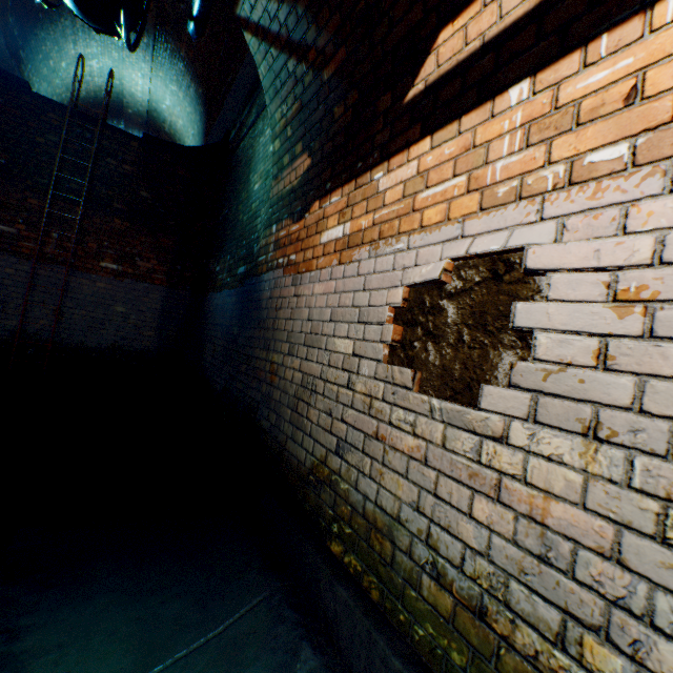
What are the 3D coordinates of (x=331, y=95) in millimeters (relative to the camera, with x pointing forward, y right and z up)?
(2316, -33, 1661)

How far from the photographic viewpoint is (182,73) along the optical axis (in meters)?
10.7

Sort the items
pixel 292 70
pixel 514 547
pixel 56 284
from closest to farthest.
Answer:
1. pixel 514 547
2. pixel 292 70
3. pixel 56 284

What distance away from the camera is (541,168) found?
1129mm

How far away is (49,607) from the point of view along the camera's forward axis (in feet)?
5.78

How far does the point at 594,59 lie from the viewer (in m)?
1.03

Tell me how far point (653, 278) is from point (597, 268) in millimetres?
122

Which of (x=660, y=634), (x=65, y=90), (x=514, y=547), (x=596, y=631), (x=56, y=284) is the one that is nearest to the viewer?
(x=660, y=634)

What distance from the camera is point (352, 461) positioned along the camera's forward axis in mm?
1732

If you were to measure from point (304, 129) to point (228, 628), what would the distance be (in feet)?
10.6

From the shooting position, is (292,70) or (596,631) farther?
(292,70)

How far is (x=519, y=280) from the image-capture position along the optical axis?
1.13 metres

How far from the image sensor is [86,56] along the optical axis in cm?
1070

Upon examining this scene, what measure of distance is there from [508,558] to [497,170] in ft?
4.35

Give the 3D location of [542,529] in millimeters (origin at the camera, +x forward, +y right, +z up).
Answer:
(964, 589, -553)

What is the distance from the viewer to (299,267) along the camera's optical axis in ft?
8.84

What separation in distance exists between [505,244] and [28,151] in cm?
769

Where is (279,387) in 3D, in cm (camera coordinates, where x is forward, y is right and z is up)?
(265, -45, -40)

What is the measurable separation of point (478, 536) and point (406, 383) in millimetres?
600

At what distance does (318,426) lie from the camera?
207cm

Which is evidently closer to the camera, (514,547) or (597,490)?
(597,490)

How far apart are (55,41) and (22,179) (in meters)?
7.54

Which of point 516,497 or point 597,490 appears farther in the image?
point 516,497
